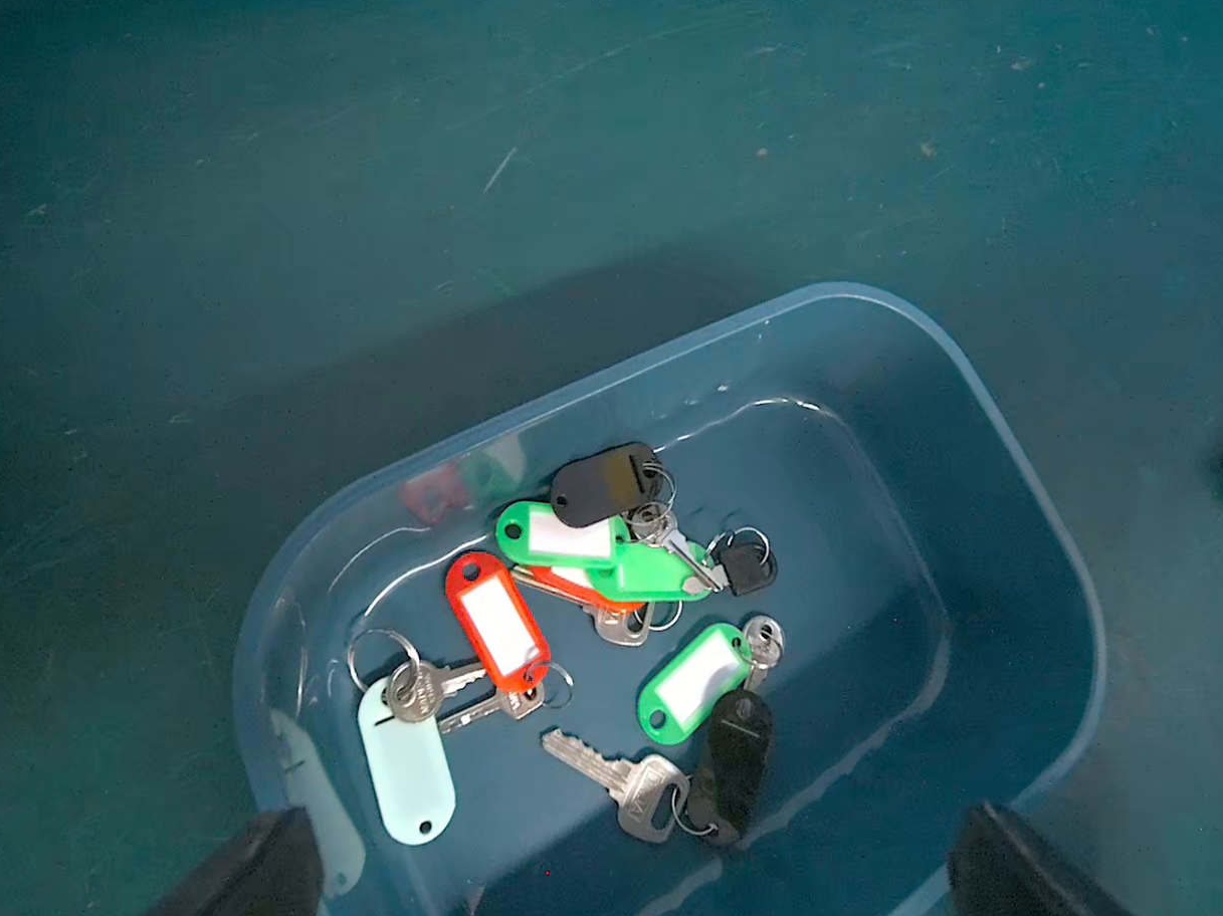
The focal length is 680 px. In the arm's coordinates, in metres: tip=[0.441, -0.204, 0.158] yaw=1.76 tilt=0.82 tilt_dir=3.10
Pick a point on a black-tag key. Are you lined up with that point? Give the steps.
Black-tag key: pixel (724, 790)
Where the gripper would land if lowered vertically: (535, 717)
Error right in the image ~ 0.063 m
Error up in the image ~ -0.021 m
Image right, in the arm's axes = (cos(yaw), sin(yaw)) = (cos(1.76), sin(1.76)) = (-0.188, 0.982)
Image up, in the arm's axes = (-sin(yaw), cos(yaw)) = (-0.982, -0.188)
Move = error right * image right + error up * image up = 0.063 * (-0.188, 0.982) + (-0.021) * (-0.982, -0.188) = (0.009, 0.066) m
Goal = tip + move = (0.441, -0.204) + (0.009, 0.066) = (0.450, -0.138) m
Length of the move = sqrt(0.009**2 + 0.066**2) = 0.067 m
Lined up (within 0.02 m)? 0.067 >= 0.02, so no
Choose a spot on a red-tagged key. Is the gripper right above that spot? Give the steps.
Red-tagged key: pixel (502, 631)
Where the gripper would land if lowered vertically: (535, 717)
Error right in the image ~ -0.012 m
Error up in the image ~ 0.026 m
Image right, in the arm's axes = (cos(yaw), sin(yaw)) = (cos(1.76), sin(1.76)) = (-0.188, 0.982)
Image up, in the arm's axes = (-sin(yaw), cos(yaw)) = (-0.982, -0.188)
Move = error right * image right + error up * image up = -0.012 * (-0.188, 0.982) + 0.026 * (-0.982, -0.188) = (-0.023, -0.017) m
Goal = tip + move = (0.441, -0.204) + (-0.023, -0.017) = (0.418, -0.221) m
Length of the move = sqrt((-0.023)**2 + (-0.017)**2) = 0.029 m
Lined up (within 0.02 m)? 0.029 >= 0.02, so no
